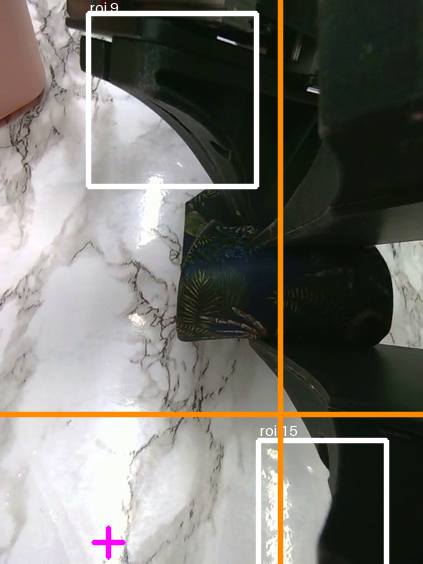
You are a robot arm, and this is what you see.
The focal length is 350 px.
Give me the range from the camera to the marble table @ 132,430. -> 0.159m
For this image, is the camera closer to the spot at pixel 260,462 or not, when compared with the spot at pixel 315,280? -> Nope
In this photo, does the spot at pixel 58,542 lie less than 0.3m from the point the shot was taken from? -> Yep
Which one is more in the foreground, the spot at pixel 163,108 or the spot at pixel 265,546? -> The spot at pixel 163,108
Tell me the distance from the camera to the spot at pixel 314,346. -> 0.113m
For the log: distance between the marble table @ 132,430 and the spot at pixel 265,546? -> 0.077m
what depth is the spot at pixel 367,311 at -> 0.110m
